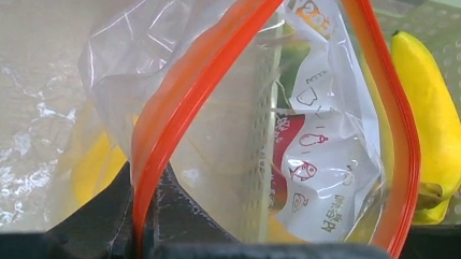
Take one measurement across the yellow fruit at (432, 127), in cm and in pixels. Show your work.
Actual size ~ 15.2 cm
Edges: (421, 42), (444, 216)
Apparent size = sqrt((444 - 421)**2 + (216 - 42)**2) = 176 px
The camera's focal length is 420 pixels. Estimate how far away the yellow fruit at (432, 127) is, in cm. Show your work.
Distance from the camera = focal length * actual size / apparent size = 420 * 15.2 / 176 = 36.3 cm
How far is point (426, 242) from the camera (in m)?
0.230
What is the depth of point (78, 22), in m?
0.420
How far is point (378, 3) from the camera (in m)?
0.405
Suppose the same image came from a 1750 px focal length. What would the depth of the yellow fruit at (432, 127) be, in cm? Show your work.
Distance from the camera = focal length * actual size / apparent size = 1750 * 15.2 / 176 = 151.1 cm
